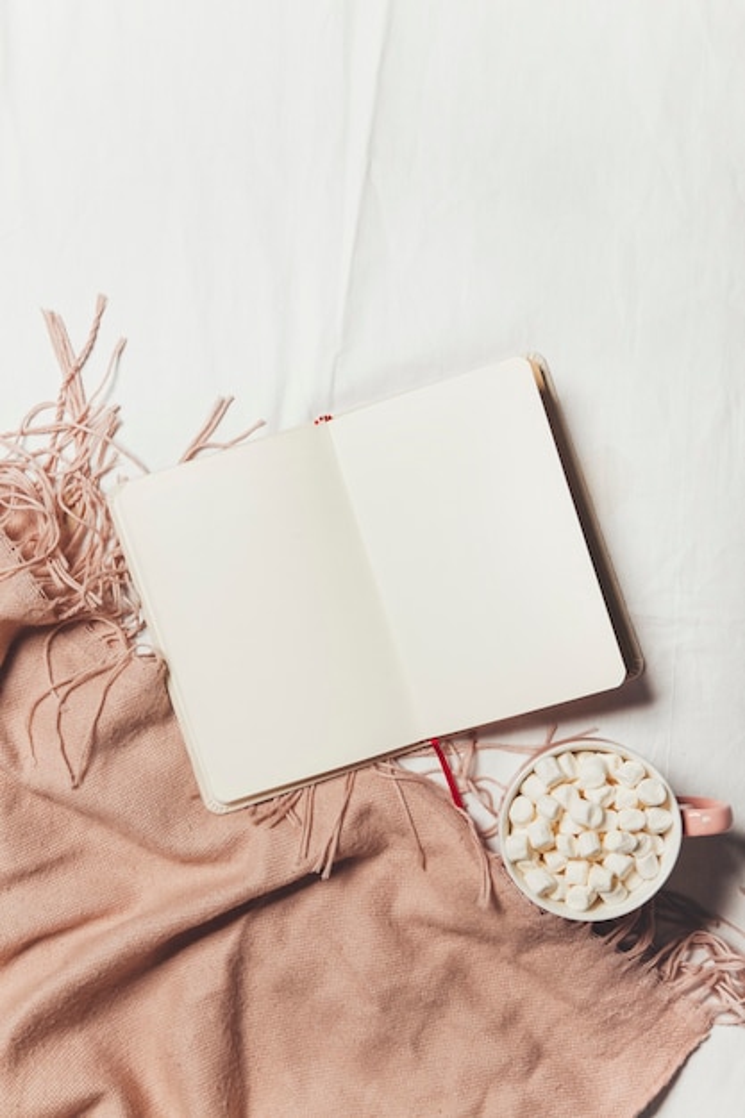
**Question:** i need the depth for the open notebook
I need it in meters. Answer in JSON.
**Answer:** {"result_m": 0.963}

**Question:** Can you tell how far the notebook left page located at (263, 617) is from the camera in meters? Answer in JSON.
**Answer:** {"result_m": 0.953}

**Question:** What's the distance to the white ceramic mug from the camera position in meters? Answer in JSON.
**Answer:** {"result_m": 0.911}

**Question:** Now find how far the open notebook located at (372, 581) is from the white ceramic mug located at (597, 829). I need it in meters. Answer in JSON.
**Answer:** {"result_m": 0.196}

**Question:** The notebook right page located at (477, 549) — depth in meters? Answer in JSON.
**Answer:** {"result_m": 0.959}

